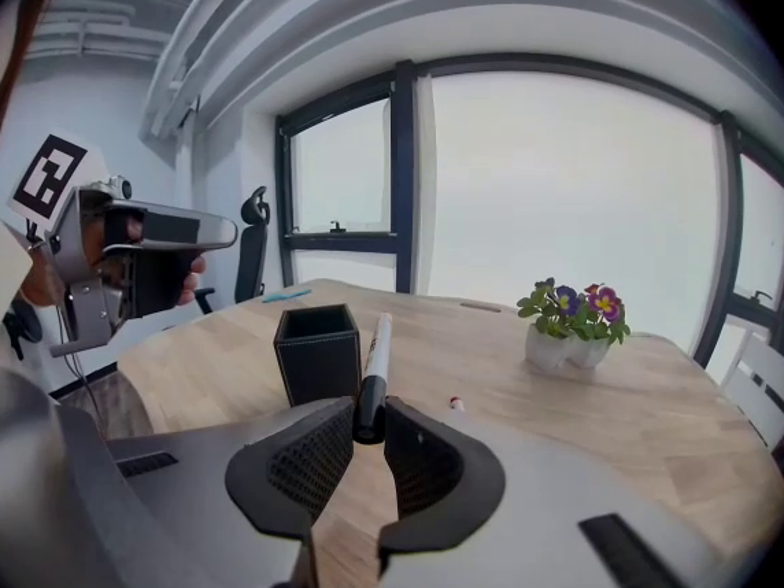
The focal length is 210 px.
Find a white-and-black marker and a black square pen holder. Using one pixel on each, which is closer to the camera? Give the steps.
White-and-black marker: at (373, 394), depth ≈ 11.1 cm
Black square pen holder: at (314, 340), depth ≈ 19.6 cm
Compare the depths: 11.1 < 19.6
Closer: white-and-black marker
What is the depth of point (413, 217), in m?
0.862
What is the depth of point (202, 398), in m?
0.242
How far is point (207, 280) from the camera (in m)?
1.726
